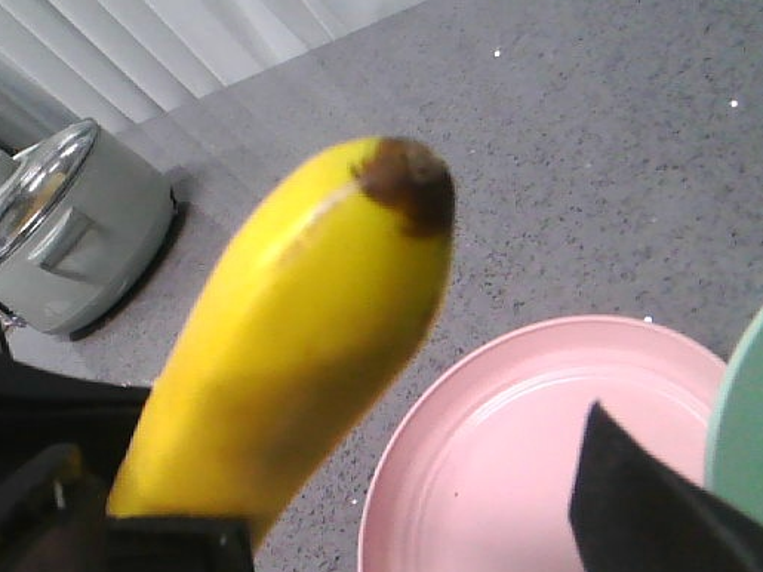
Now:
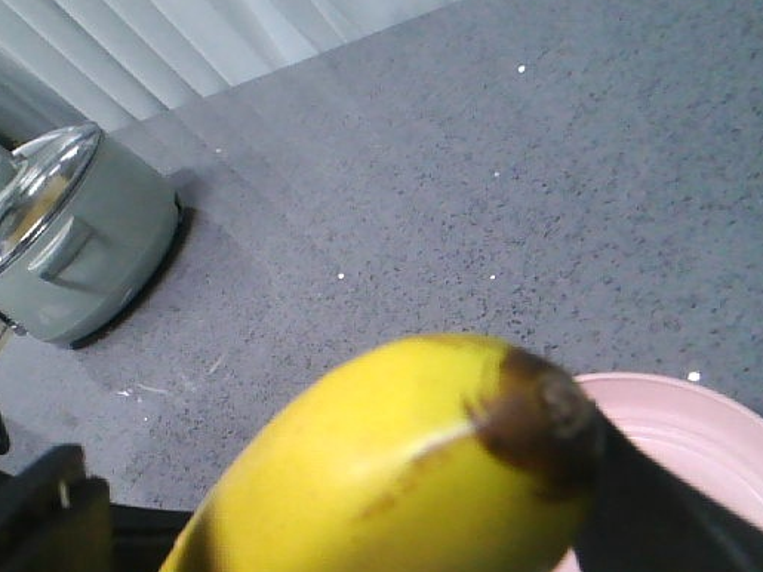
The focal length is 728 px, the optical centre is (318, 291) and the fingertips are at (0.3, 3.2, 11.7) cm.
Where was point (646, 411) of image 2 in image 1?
[600, 350]
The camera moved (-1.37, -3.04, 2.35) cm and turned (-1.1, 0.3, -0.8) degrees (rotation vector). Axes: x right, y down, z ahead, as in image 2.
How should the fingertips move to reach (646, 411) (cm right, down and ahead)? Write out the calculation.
In image 1: (600, 350)
Lens distortion: small
With the camera's turn undone = (600, 350) rotated by (1.1, -0.3, 0.8) degrees = (594, 340)
Parallax in y = 340 − 411 = -71 px
Pixels from centre = 340 − 291 = 49 px
Depth = (focal length × move down − pixels from centre × move ahead) / parallax = (728 × (-3.04) − 49 × 2.35) / (-71) = (-2213.12 − 115.15) / (-71) = -2328.27 / (-71) = 32.8 cm
Right of the camera ≈ 14.6 cm
Down from the camera ≈ 5.3 cm
Offset = (right, down, depth) − fingertips = (14.6, 5.3, 32.8) − (0.3, 3.2, 11.7) = (14.3, 2.1, 21.1) cm
Between the fingers? no
